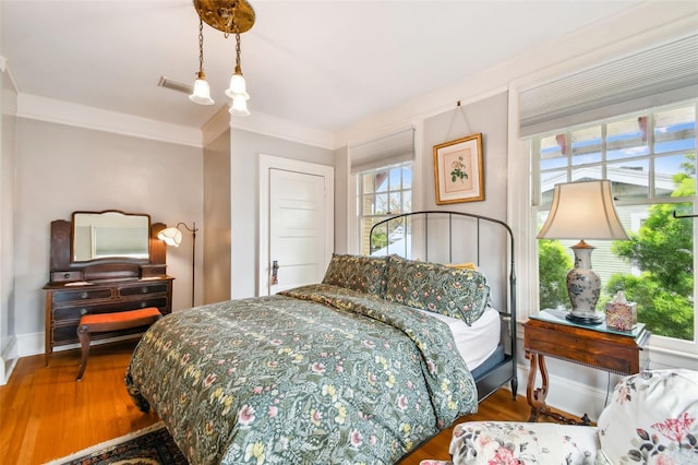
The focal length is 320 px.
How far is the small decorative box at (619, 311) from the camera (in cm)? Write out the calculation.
Edges: (620, 290), (620, 331)
True size ≈ 20.7 cm
Size in the image = 331 − 290 = 41 px
Depth = focal length × true size ÷ size in the image = 320 × 20.7 ÷ 41 = 161.6 cm
